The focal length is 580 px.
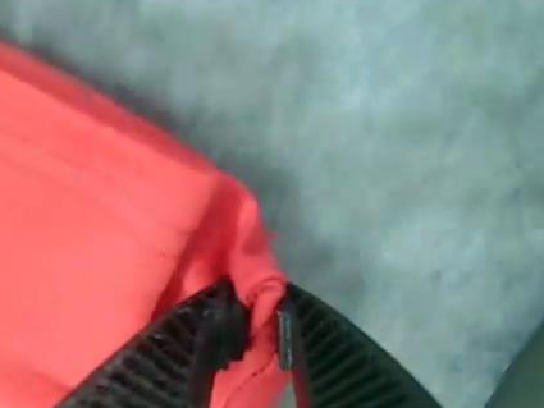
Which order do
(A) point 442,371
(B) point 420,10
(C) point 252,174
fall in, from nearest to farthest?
(B) point 420,10, (C) point 252,174, (A) point 442,371

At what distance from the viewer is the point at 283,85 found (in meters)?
0.12

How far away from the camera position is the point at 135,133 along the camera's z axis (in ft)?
0.40

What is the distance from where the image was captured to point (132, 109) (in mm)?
127

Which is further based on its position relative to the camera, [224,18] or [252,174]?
[252,174]

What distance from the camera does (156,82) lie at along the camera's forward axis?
0.12 meters

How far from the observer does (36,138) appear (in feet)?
0.41

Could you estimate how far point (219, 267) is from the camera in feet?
0.46

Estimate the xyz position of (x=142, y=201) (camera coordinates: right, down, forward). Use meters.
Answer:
(-0.029, -0.001, 0.130)

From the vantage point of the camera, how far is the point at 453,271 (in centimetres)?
14.3

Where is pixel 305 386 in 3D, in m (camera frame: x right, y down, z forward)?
(0.006, 0.032, 0.101)

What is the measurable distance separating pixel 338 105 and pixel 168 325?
56mm

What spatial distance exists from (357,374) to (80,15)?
0.09 m

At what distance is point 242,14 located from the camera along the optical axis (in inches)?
4.44

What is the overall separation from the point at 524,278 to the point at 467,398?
1.97 inches

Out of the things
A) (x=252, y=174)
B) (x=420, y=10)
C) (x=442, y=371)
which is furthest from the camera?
(x=442, y=371)

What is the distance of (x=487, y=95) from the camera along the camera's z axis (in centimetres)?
11.6

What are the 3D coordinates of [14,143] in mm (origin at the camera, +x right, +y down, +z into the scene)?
(-55, -13, 128)

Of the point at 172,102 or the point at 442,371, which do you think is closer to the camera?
the point at 172,102

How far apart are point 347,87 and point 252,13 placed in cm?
2.4

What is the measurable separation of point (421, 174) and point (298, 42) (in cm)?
4.0

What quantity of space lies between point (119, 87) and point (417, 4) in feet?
0.20

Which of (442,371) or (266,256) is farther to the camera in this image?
(442,371)
